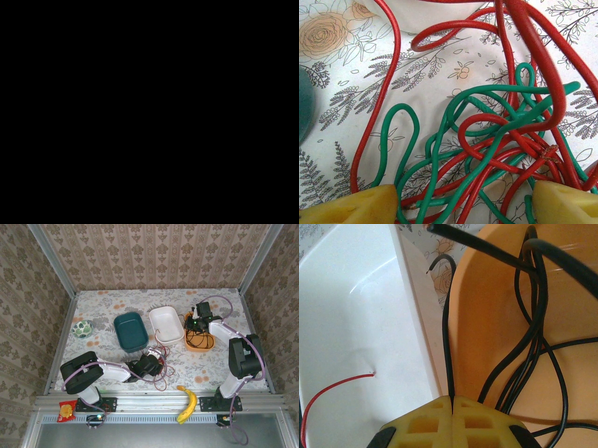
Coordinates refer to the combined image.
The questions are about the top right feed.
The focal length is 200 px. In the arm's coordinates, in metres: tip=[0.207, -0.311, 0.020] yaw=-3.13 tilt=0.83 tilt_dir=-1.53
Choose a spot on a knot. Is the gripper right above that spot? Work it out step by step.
Knot: pixel (462, 214)
Spot straight below the gripper: (465, 192)
Error right in the picture: about -0.002 m
Error up in the picture: about -0.009 m
Picture right, in the arm's axes = (cos(yaw), sin(yaw)) = (cos(-3.13), sin(-3.13)) = (-1.000, -0.012)
Picture up, in the arm's axes = (-sin(yaw), cos(yaw)) = (0.012, -1.000)
Move = error right * picture right + error up * picture up = -0.002 * (-1.000, -0.012) + (-0.009) * (0.012, -1.000) = (0.002, 0.009) m
New position = tip + move = (0.207, -0.311) + (0.002, 0.009) = (0.209, -0.302) m
Length of the move = sqrt(0.002^2 + 0.009^2) = 0.009 m
Lined up (within 0.02 m)? 0.009 < 0.02, so yes
